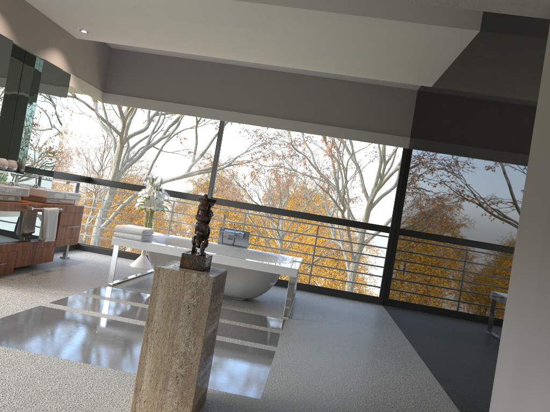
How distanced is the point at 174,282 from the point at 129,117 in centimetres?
1929

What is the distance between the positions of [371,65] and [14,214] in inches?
157

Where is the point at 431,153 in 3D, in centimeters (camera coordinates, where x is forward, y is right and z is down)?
(503, 165, -51)

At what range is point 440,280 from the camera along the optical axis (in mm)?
3870

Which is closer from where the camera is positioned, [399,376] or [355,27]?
[399,376]

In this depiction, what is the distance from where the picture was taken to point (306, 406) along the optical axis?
8.68 feet

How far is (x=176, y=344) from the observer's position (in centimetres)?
222

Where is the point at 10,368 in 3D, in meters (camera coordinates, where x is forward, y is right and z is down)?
(2.51, -1.39, 0.88)

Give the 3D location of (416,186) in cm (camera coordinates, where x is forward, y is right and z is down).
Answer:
(552, 164, -17)

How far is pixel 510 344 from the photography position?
241 centimetres

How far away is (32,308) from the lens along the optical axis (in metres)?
3.65

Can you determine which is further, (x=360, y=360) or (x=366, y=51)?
(x=366, y=51)

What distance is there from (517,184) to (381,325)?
2919mm

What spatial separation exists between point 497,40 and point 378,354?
2.61m

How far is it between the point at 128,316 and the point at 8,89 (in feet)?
10.2

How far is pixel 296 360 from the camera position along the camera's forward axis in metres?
3.44

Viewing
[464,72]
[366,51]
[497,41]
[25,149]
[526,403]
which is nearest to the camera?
[526,403]

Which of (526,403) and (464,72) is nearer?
(526,403)

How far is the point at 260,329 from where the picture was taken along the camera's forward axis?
164 inches

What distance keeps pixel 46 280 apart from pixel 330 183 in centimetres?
1593

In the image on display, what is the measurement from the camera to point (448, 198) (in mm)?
4052

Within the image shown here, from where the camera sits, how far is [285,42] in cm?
493

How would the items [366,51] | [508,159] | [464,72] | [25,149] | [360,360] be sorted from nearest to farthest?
[508,159], [360,360], [464,72], [366,51], [25,149]
